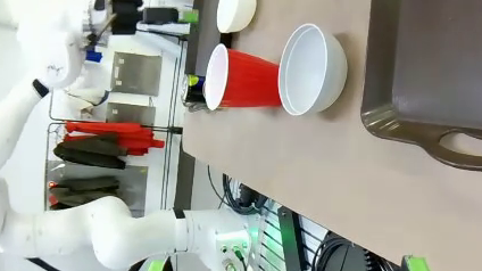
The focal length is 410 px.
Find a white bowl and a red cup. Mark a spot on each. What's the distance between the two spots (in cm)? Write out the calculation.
White bowl: pixel (307, 75), depth ≈ 54.2 cm
Red cup: pixel (242, 79), depth ≈ 56.8 cm
Difference in the image plane ≈ 8.9 cm
Depth difference = 56.8 - 54.2 = 2.6 cm
Total distance = sqrt(difference in the image plane^2 + depth difference^2) = sqrt(8.9^2 + 2.6^2) = 9.3 cm
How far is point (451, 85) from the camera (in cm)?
34.1
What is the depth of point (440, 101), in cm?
35.3
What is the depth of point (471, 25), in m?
0.32
